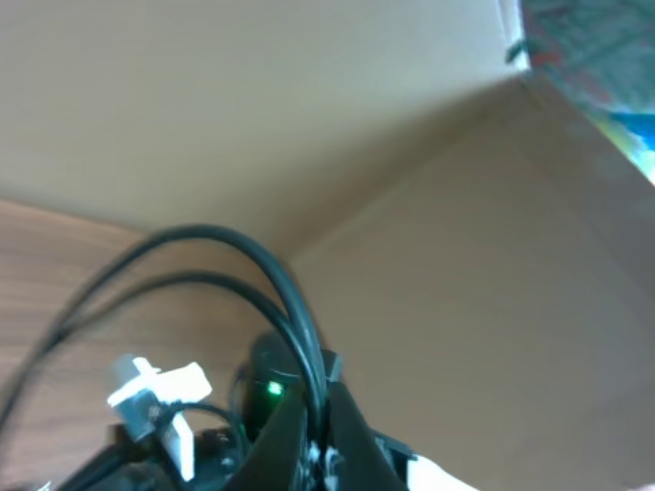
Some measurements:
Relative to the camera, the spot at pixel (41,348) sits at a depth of 54.1 centimeters.
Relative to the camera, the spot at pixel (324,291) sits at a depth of 118.3 centimeters.
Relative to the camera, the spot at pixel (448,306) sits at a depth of 103.0 centimeters.
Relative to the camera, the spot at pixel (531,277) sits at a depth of 96.6 centimeters.
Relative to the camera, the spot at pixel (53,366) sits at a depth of 54.2 centimeters.
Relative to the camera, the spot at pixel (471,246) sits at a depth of 102.9 centimeters.
